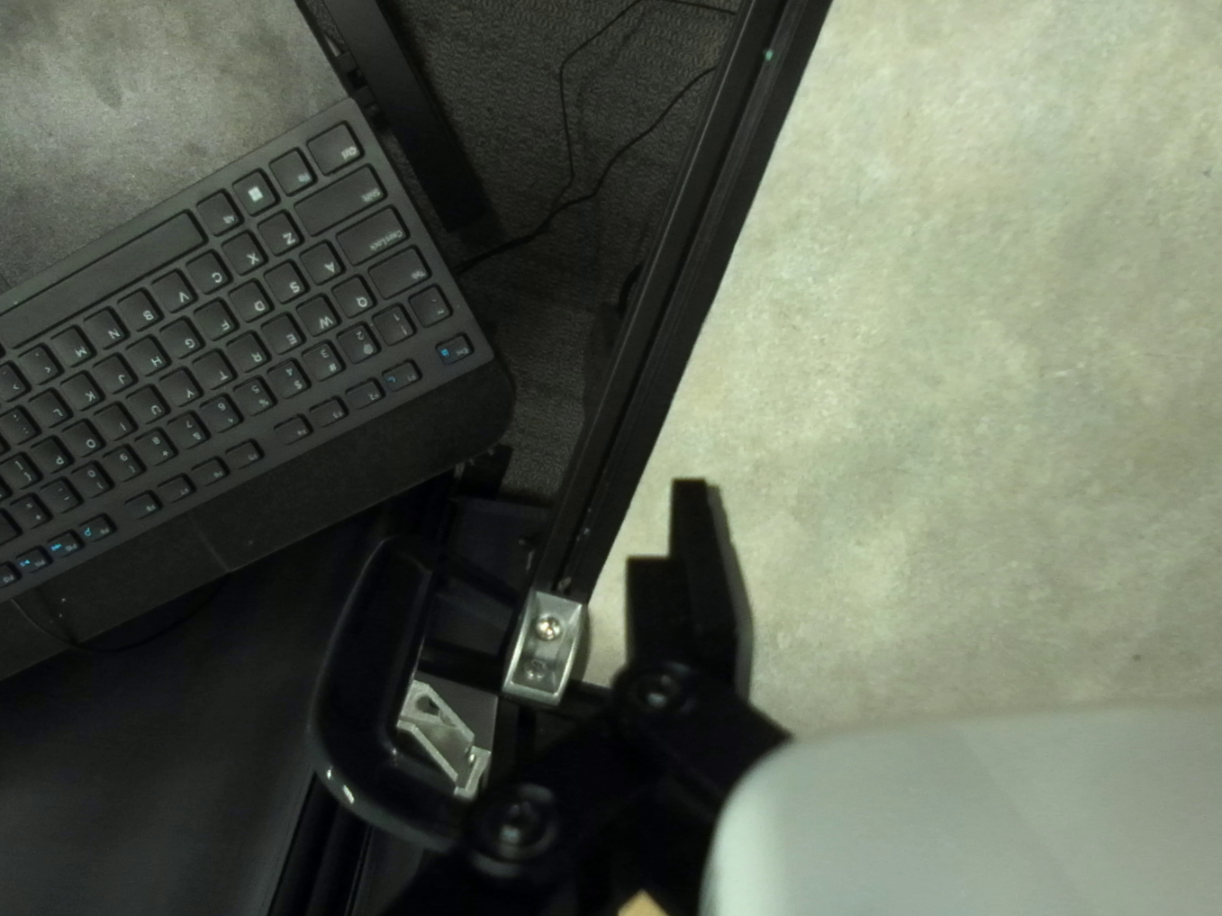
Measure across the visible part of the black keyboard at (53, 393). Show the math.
Actual size ≈ 12.6 cm
Edge pixels: (1, 297), (132, 537)
Size in pixels = √((132 - 1)² + (537 - 297)²) = 273 px
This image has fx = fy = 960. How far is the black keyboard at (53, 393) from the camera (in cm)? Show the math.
Distance = focal length · actual size / size in pixels = 960 · 12.6 / 273 = 44.3 cm
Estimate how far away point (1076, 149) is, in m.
0.261
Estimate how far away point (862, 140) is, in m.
0.258
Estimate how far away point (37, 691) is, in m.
0.791
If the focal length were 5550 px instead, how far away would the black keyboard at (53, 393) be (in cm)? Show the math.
Distance = focal length · actual size / size in pixels = 5550 · 12.6 / 273 = 256.2 cm
